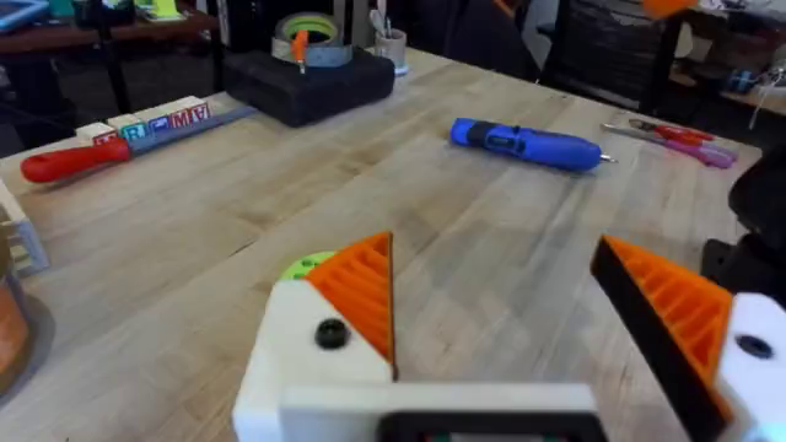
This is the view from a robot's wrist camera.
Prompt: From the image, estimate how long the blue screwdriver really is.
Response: approx. 24.8 cm

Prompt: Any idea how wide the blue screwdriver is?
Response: approx. 4.3 cm

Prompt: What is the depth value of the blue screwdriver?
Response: approx. 59.9 cm

